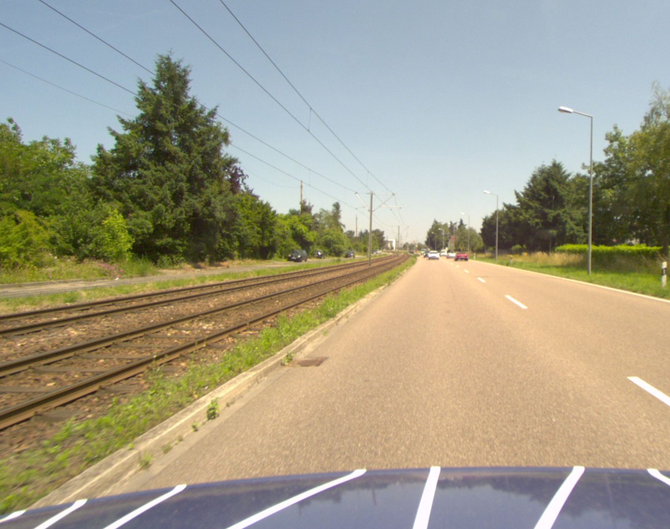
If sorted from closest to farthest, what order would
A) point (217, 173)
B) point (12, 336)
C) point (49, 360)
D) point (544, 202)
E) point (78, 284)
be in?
point (49, 360) → point (12, 336) → point (78, 284) → point (217, 173) → point (544, 202)

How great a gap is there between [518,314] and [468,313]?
1296mm

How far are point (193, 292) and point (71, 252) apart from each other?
1111 cm

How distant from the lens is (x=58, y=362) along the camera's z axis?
6.98 m

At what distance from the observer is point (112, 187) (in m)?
32.2

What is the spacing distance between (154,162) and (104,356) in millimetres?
27852

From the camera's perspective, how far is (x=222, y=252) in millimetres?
38504

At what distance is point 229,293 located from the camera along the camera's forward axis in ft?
53.0

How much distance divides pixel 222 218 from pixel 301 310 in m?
21.3

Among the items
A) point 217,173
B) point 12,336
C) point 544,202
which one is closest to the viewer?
point 12,336

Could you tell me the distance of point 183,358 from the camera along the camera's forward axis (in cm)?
701

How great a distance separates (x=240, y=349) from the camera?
309 inches

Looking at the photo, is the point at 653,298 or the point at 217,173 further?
the point at 217,173

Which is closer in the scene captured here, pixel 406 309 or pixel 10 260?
pixel 406 309

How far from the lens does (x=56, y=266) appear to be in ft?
76.1

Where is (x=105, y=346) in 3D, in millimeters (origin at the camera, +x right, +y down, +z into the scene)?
(-3746, 1398, 8520)

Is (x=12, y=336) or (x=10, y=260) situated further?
(x=10, y=260)

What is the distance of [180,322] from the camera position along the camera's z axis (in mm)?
10682

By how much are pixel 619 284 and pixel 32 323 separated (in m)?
17.6

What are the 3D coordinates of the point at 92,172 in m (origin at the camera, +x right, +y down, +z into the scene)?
(-16.52, -6.63, 35.45)

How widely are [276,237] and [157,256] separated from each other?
56.3 feet

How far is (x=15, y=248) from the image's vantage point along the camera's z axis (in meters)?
21.4

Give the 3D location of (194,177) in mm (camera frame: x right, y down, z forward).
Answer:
(-9218, -6148, 33001)
